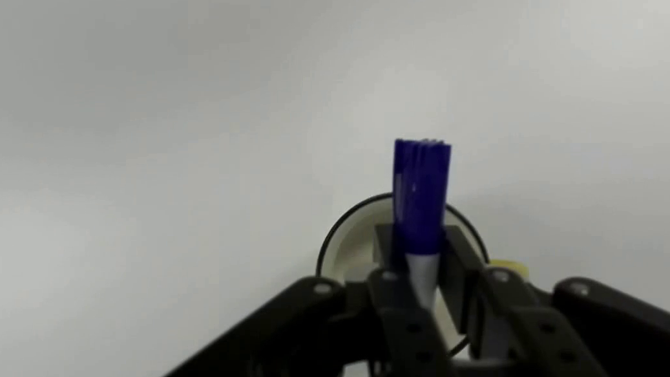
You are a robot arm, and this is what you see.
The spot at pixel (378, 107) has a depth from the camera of 14 in.
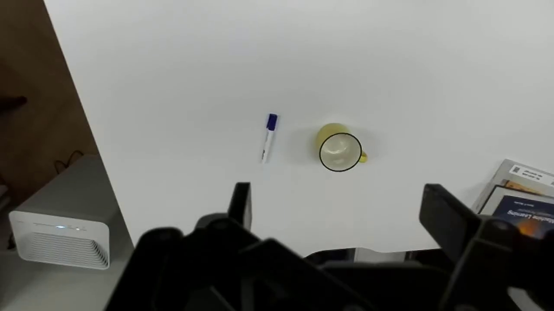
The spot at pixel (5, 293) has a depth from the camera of 48 in.
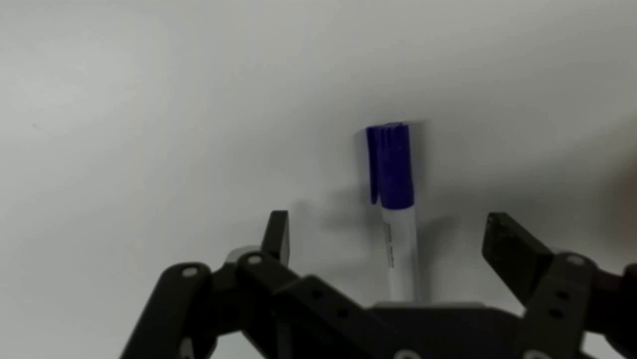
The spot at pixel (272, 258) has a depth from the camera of 5 in.
